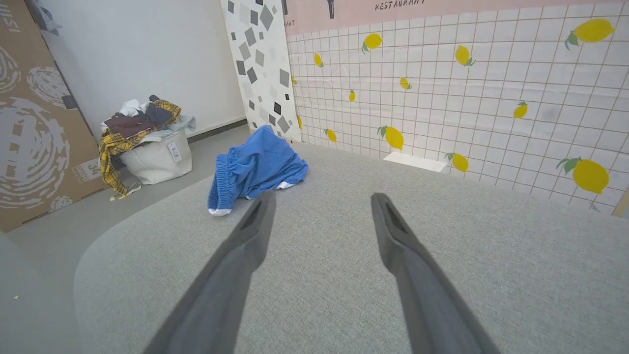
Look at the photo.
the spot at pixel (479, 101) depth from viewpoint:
727 millimeters
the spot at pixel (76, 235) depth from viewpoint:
1045 millimeters
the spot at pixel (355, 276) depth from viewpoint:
247 millimeters
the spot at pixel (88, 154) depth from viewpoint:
1262 millimeters
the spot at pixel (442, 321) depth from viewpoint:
58 millimeters
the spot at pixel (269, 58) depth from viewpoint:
1258 millimeters
